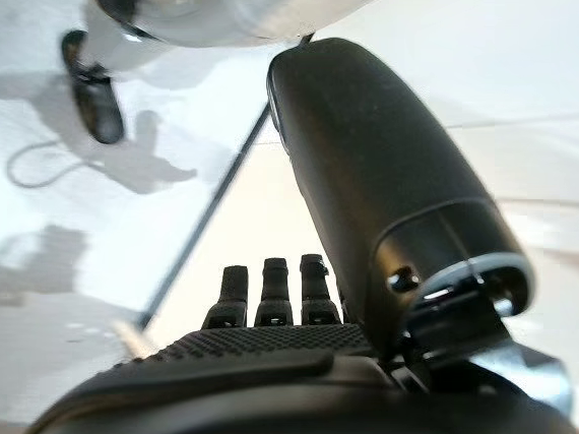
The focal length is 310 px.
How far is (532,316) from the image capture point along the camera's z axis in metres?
0.288

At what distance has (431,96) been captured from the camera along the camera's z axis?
1.638 ft

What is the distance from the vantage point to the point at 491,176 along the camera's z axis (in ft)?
1.225

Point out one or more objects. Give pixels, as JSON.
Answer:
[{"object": "pale floor", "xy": [542, 74]}]

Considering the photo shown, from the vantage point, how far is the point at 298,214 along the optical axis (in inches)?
22.50

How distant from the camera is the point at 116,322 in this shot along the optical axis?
842 mm

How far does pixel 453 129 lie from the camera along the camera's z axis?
17.40 inches

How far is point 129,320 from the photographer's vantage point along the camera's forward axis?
86.1 cm
